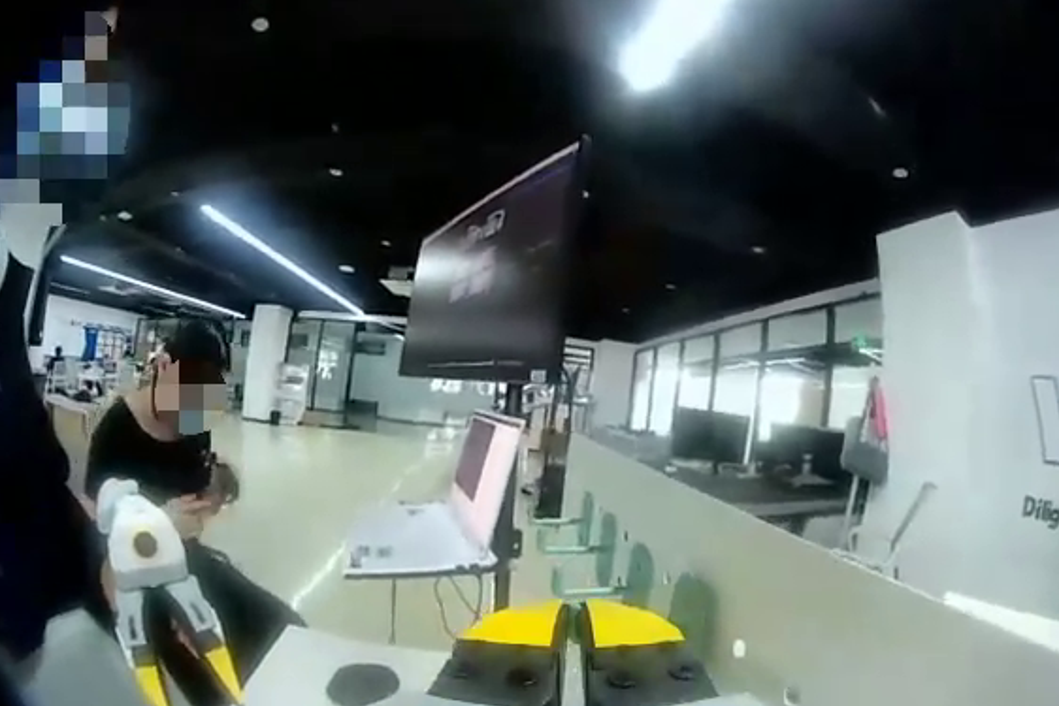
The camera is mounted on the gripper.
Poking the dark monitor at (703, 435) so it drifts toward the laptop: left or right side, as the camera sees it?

right

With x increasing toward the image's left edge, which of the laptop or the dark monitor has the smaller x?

the dark monitor

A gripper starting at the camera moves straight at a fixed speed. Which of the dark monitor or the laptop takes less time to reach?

the laptop

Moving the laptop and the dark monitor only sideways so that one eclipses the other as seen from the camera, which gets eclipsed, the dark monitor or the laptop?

the dark monitor

